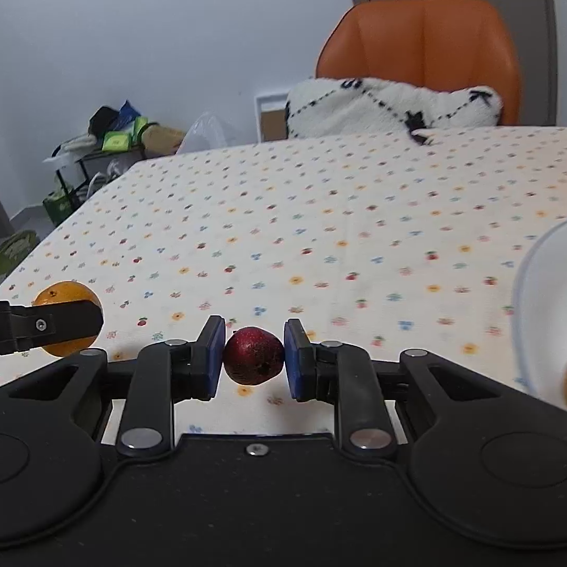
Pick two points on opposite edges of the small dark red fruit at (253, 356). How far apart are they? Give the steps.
Physical span ≈ 1.9 cm
Edges: (253, 326), (253, 386)
Span in pixels = 386 − 326 = 60 px
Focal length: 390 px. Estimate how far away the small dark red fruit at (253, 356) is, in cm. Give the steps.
Distance = focal length × physical span / span in pixels = 390 × 1.9 / 60 = 12.3 cm
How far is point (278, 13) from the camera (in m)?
1.431
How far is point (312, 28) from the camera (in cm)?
143.5
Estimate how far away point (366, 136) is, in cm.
44.2
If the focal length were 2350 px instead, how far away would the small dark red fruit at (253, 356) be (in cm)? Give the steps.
Distance = focal length × physical span / span in pixels = 2350 × 1.9 / 60 = 74.4 cm
